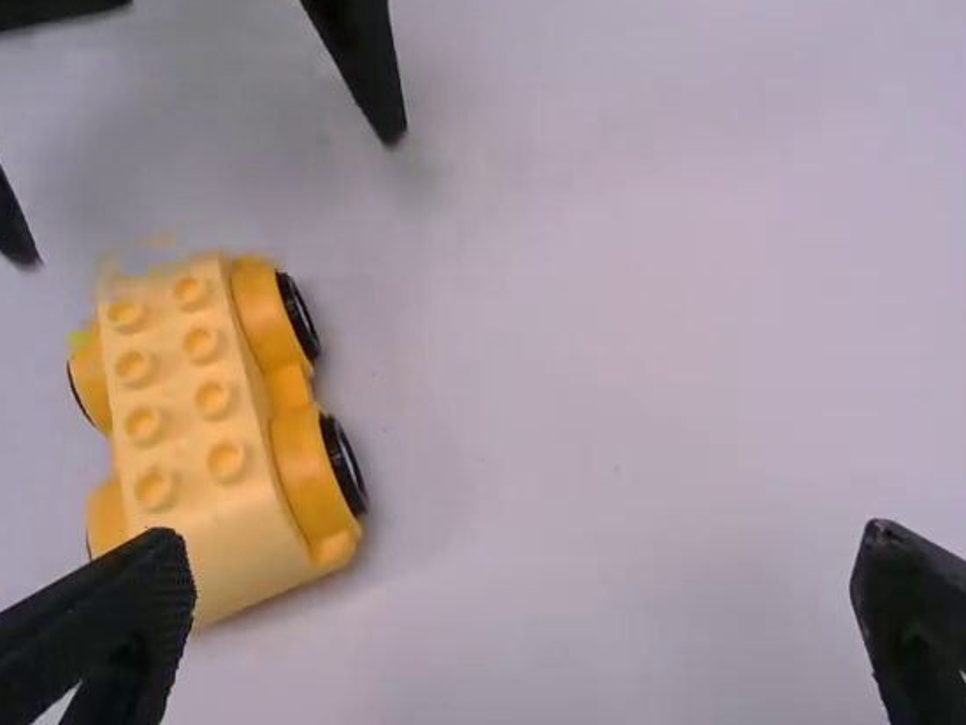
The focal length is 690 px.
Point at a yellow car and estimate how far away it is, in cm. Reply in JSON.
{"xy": [190, 366], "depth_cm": 16.2}
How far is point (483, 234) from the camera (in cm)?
22.9
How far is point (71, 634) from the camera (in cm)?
7.1
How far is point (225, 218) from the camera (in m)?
0.23
